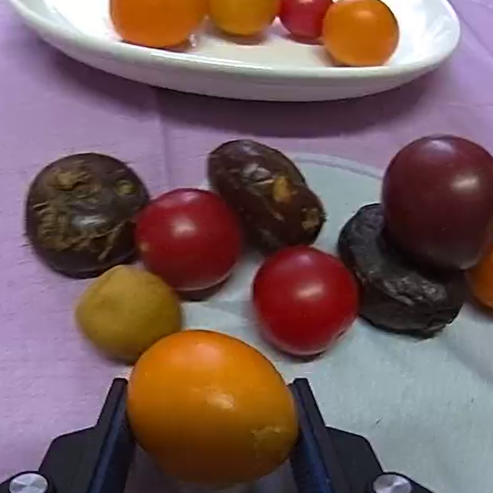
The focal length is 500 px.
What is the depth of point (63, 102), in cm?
20.0
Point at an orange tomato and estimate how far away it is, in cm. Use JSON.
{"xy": [208, 404], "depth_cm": 9.5}
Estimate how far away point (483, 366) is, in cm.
14.7
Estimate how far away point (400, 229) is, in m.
0.132
